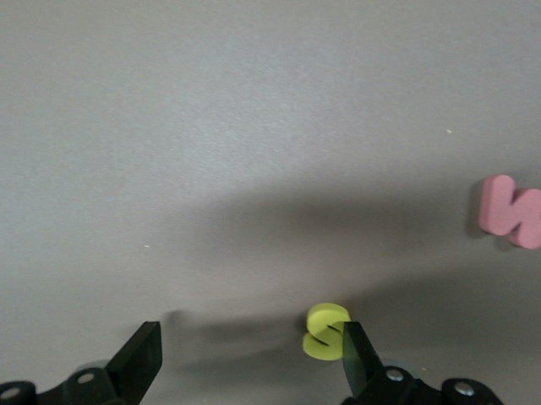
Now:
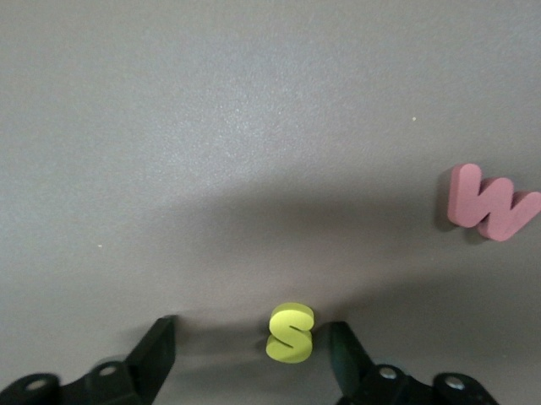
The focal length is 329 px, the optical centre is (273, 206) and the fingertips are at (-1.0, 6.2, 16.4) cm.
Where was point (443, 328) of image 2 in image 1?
[470, 328]
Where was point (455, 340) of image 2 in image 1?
[481, 339]
